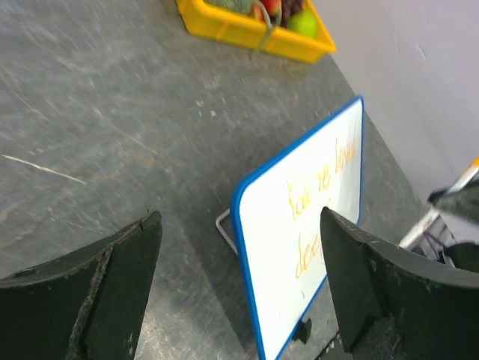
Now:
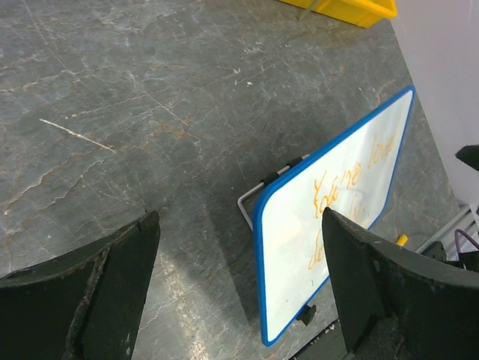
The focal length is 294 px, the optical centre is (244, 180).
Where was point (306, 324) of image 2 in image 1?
[304, 342]
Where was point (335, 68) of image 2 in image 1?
[291, 97]
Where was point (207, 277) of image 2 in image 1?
[193, 304]
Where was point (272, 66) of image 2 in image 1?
[233, 98]
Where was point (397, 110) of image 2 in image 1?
[351, 118]
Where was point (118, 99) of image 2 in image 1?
[86, 133]
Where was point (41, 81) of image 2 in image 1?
[5, 120]
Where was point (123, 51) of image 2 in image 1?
[88, 90]
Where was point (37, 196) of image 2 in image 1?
[0, 233]
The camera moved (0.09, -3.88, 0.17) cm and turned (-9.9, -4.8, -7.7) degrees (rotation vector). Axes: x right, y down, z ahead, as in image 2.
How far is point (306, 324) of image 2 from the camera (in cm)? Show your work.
In image 1: (304, 342)
Lens distortion: small
Without the rotation = (304, 342) rotated by (9.9, 4.8, 7.7) degrees = (307, 291)
Disparity in y = 291 - 324 = -33 px
Pixels from centre = 291 - 180 = 111 px
Depth = (focal length · move down - pixels from centre · move ahead) / disparity = (294 · (-3.88) - 111 · 0.17) / (-33) = (-1140.72 - 18.87) / (-33) = -1159.59 / (-33) = 35.1 cm
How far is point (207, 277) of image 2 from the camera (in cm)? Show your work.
In image 1: (193, 304)
Lens distortion: small
Without the rotation = (193, 304) rotated by (9.9, 4.8, 7.7) degrees = (208, 241)
Disparity in y = 241 - 277 = -36 px
Pixels from centre = 241 - 180 = 61 px
Depth = (focal length · move down - pixels from centre · move ahead) / disparity = (294 · (-3.88) - 61 · 0.17) / (-36) = (-1140.72 - 10.37) / (-36) = -1151.09 / (-36) = 32.0 cm
